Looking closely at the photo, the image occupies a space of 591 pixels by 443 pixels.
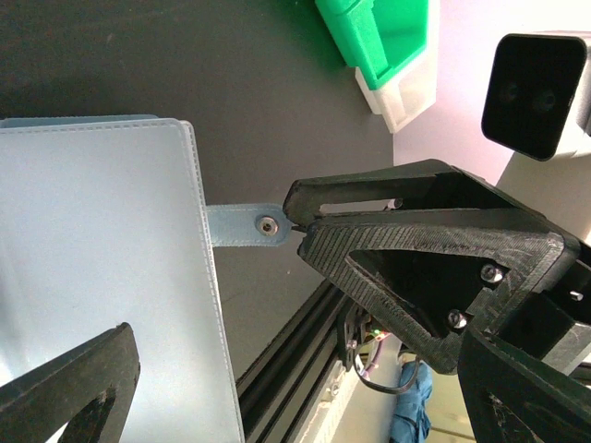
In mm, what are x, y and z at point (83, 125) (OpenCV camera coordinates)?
(-62, -29, 105)

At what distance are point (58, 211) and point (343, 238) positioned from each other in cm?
8.6

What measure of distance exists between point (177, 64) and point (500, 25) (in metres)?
0.612

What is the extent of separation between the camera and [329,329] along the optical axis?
36.0 cm

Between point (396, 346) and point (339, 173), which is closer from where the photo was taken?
point (339, 173)

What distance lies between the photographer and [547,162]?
0.149 meters

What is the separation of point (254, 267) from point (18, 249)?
14.2cm

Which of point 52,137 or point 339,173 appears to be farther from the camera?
point 339,173

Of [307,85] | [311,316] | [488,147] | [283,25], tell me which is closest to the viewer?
[283,25]

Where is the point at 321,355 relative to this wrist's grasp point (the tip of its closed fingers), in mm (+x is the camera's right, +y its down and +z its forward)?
(23, 90, 244)

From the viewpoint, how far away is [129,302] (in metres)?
0.121

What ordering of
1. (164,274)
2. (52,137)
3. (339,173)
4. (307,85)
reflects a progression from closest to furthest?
(52,137) < (164,274) < (307,85) < (339,173)

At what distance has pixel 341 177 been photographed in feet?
0.493

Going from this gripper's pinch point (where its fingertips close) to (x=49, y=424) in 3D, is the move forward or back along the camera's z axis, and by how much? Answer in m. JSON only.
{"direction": "back", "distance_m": 0.032}

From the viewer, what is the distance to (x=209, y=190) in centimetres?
18.5

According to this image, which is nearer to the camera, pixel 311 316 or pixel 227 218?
pixel 227 218

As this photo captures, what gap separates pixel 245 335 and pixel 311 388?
133 millimetres

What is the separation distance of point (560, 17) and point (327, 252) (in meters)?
0.655

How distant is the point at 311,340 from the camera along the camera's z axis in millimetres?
317

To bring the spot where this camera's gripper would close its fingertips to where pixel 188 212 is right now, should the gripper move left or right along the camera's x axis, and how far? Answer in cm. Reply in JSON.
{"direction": "left", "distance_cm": 3.9}

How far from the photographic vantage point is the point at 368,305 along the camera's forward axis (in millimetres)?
130

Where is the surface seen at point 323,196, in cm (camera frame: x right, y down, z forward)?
(1.1, -1.1, 14.7)

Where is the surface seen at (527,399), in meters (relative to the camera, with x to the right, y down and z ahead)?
(0.043, 0.033, 0.067)

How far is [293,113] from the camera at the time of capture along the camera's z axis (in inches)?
10.52

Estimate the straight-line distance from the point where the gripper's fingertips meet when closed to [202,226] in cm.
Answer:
6.0

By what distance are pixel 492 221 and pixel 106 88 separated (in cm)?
14.3

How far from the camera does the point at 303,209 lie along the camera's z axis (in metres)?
0.148
